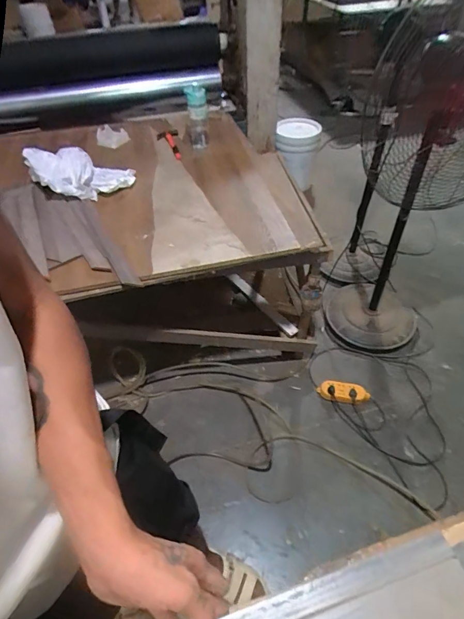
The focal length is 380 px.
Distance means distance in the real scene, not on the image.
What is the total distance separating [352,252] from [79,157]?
129.0 centimetres

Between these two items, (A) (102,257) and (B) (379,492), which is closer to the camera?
(A) (102,257)

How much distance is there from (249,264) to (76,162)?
72.8 centimetres

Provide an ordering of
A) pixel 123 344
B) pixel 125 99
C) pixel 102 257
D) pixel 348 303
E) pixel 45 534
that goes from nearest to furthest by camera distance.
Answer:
pixel 45 534
pixel 102 257
pixel 123 344
pixel 348 303
pixel 125 99

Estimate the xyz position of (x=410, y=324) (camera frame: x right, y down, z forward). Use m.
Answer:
(0.763, 0.065, 1.616)

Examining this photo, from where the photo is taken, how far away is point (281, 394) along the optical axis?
149.4cm

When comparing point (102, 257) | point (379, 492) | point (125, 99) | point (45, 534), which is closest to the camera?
point (45, 534)

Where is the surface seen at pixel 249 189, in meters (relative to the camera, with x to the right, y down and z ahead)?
(0.061, -0.422, 1.327)

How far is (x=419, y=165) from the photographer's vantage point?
1.058m

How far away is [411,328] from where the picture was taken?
161.1 centimetres

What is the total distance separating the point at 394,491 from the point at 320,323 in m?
0.708

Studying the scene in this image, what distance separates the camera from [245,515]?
1.227m

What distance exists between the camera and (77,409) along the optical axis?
0.346 meters

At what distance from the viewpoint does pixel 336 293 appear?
174.0cm

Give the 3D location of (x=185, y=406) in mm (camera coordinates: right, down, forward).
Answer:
(-181, 375, 1464)

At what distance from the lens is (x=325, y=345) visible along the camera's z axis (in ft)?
5.406

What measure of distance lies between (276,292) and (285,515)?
0.869 meters

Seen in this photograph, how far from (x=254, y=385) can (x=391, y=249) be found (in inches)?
29.19

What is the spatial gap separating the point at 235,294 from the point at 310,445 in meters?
0.679

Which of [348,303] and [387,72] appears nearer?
[387,72]

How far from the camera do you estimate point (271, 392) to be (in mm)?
1497

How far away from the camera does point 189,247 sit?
3.707 ft

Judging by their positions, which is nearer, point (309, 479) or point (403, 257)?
point (309, 479)
